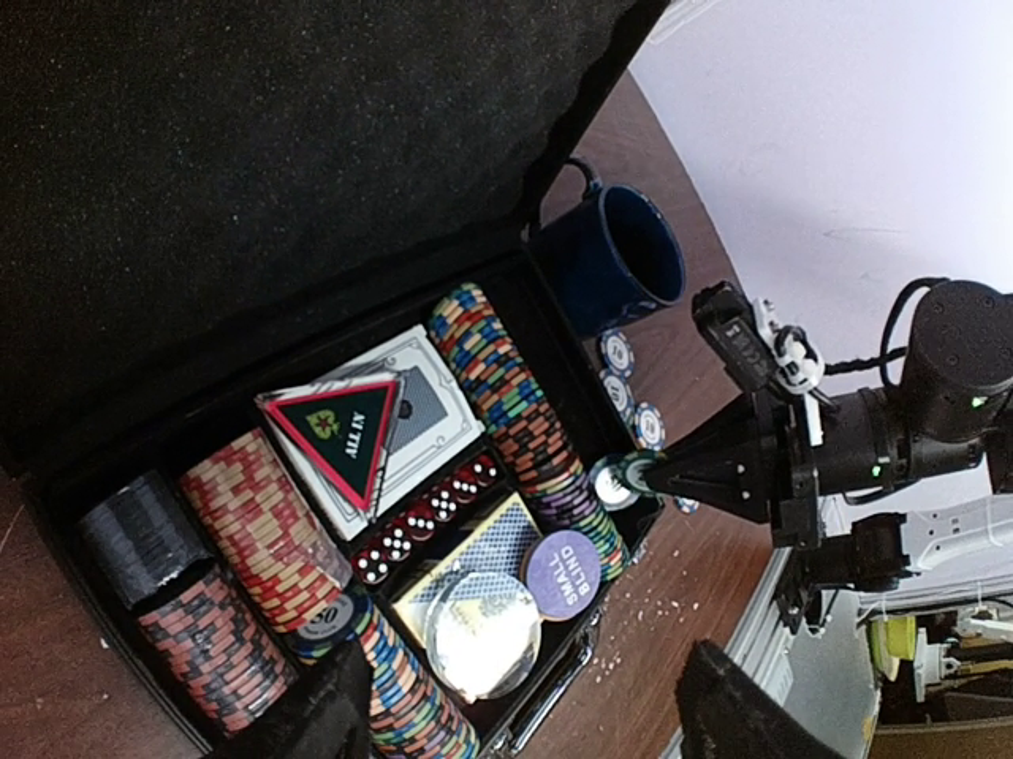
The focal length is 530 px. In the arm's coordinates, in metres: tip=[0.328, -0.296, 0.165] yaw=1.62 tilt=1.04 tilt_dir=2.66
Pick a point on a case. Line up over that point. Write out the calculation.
Case: at (250, 188)
Spot straight below the gripper: (317, 630)
Offset right in the image ≈ -0.066 m
Offset up in the image ≈ 0.129 m
Image right, in the arm's axes = (cos(yaw), sin(yaw)) = (cos(1.62), sin(1.62)) = (-0.049, 0.999)
Image up, in the arm's axes = (-sin(yaw), cos(yaw)) = (-0.999, -0.049)
Move = offset right × image right + offset up × image up = -0.066 × (-0.049, 0.999) + 0.129 × (-0.999, -0.049) = (-0.126, -0.072) m
Goal = tip + move = (0.328, -0.296) + (-0.126, -0.072) = (0.202, -0.368) m
Length of the move = √((-0.126)² + (-0.072)²) = 0.145 m
Lined up before moving (within 0.02 m)? 0.145 ≥ 0.02, so no
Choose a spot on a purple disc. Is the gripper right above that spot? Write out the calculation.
Purple disc: at (564, 562)
Spot straight below the gripper: (317, 630)
Offset right in the image ≈ 0.126 m
Offset up in the image ≈ 0.038 m
Image right, in the arm's axes = (cos(yaw), sin(yaw)) = (cos(1.62), sin(1.62)) = (-0.049, 0.999)
Image up, in the arm's axes = (-sin(yaw), cos(yaw)) = (-0.999, -0.049)
Move = offset right × image right + offset up × image up = 0.126 × (-0.049, 0.999) + 0.038 × (-0.999, -0.049) = (-0.044, 0.124) m
Goal = tip + move = (0.328, -0.296) + (-0.044, 0.124) = (0.284, -0.172) m
Length of the move = √((-0.044)² + 0.124²) = 0.132 m
Lined up (within 0.02 m)? 0.132 ≥ 0.02, so no
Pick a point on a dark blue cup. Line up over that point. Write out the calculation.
Dark blue cup: at (610, 256)
Spot straight below the gripper: (317, 630)
Offset right in the image ≈ 0.124 m
Offset up in the image ≈ 0.202 m
Image right, in the arm's axes = (cos(yaw), sin(yaw)) = (cos(1.62), sin(1.62)) = (-0.049, 0.999)
Image up, in the arm's axes = (-sin(yaw), cos(yaw)) = (-0.999, -0.049)
Move = offset right × image right + offset up × image up = 0.124 × (-0.049, 0.999) + 0.202 × (-0.999, -0.049) = (-0.208, 0.114) m
Goal = tip + move = (0.328, -0.296) + (-0.208, 0.114) = (0.120, -0.182) m
Length of the move = √((-0.208)² + 0.114²) = 0.237 m
Lined up before moving (within 0.02 m)? 0.237 ≥ 0.02, so no
